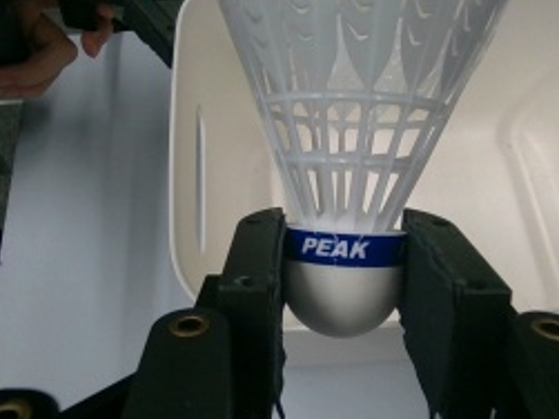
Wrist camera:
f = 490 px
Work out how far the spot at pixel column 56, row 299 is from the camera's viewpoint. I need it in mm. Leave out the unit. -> 324
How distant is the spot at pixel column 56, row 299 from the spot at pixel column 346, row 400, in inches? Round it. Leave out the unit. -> 8
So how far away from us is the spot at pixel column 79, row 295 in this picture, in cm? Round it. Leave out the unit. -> 33
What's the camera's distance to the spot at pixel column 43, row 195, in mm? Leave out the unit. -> 357
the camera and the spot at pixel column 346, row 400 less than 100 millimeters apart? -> No.
